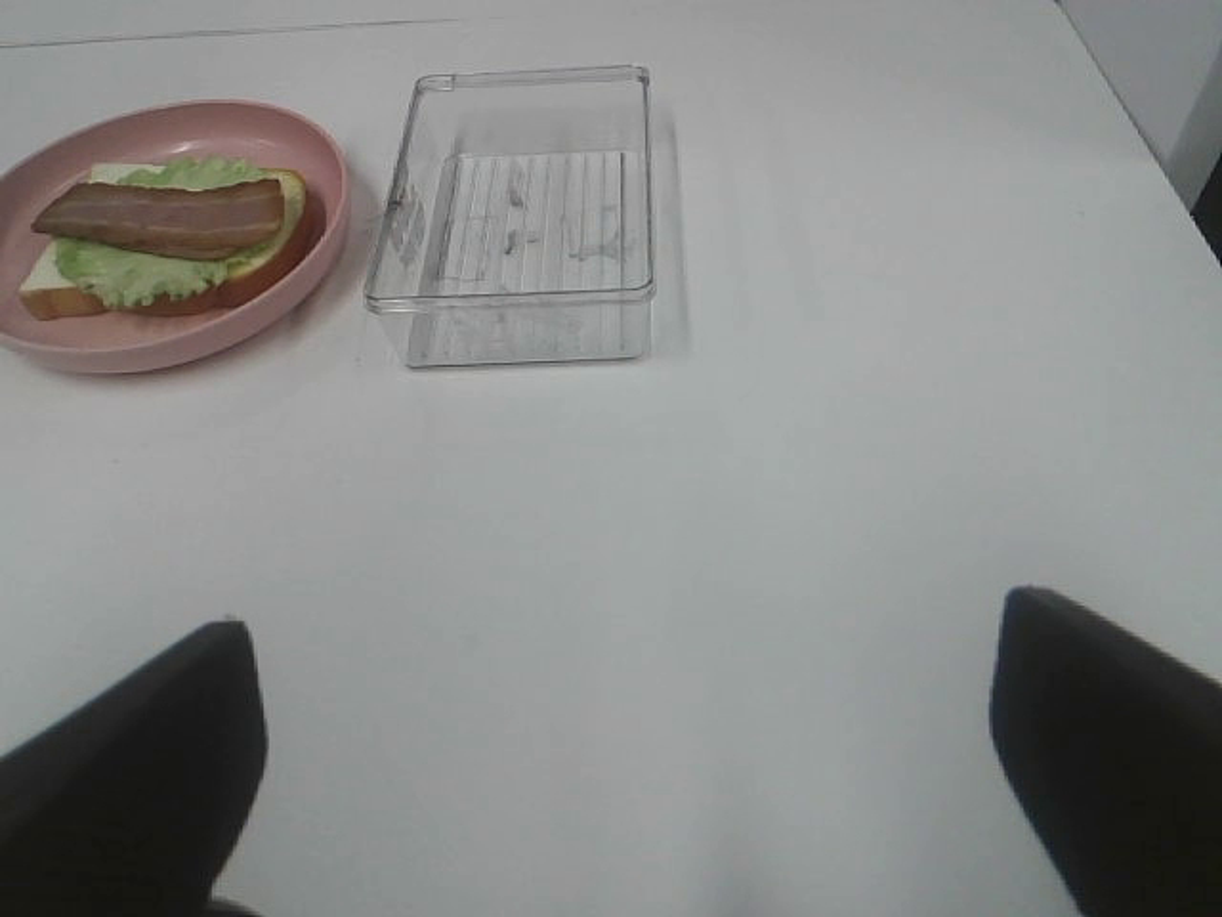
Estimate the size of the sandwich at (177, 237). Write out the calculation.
Actual size: about 13.1 cm
Endpoints: (47, 244), (312, 230)
Size in the image = sqrt((312 - 47)^2 + (244 - 230)^2) = 265 px
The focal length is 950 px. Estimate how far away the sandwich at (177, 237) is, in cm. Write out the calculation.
Depth = focal length * actual size / size in the image = 950 * 13.1 / 265 = 47.0 cm
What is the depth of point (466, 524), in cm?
39.5
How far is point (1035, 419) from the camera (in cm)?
41.1
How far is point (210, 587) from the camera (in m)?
0.382
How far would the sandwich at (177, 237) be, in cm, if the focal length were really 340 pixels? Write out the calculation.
Depth = focal length * actual size / size in the image = 340 * 13.1 / 265 = 16.8 cm
